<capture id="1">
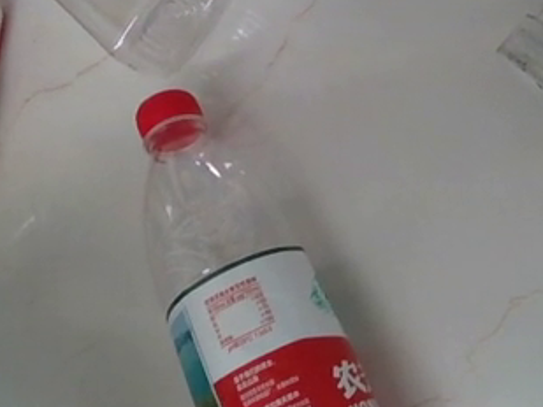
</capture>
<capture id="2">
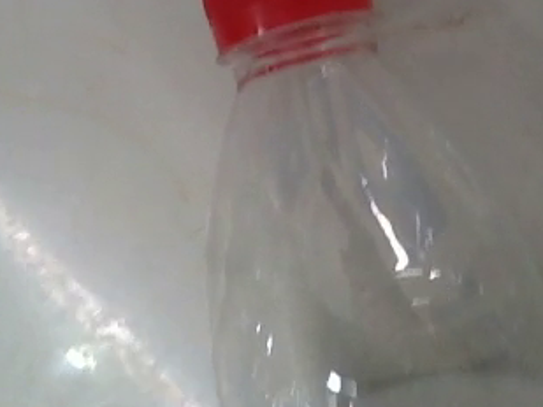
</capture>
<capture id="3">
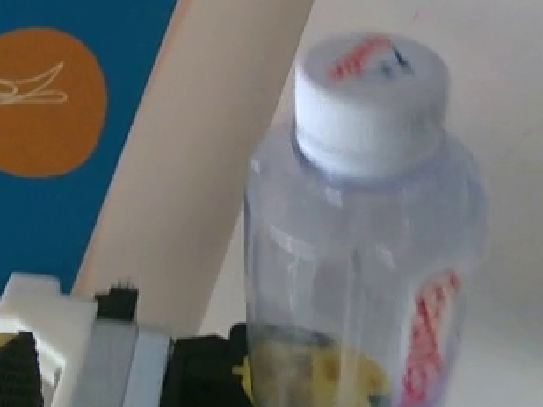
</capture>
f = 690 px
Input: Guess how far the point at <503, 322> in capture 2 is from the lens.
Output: 15.8 cm
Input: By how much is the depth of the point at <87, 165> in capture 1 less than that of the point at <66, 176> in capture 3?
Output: 35.9 cm
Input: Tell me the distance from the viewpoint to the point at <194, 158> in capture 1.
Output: 33.0 cm
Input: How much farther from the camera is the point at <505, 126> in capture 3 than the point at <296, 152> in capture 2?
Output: 31.0 cm
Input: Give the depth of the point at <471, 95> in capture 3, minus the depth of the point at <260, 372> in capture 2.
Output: 33.6 cm
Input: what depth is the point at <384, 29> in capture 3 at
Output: 63.7 cm
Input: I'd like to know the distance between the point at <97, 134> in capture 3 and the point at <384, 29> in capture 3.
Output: 33.8 cm
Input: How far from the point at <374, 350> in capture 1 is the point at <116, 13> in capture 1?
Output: 20.3 cm
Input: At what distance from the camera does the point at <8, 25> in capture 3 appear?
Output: 70.9 cm
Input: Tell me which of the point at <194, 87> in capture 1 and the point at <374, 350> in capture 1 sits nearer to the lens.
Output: the point at <374, 350> in capture 1
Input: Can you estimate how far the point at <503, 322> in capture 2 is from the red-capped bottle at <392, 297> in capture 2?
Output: 2.5 cm
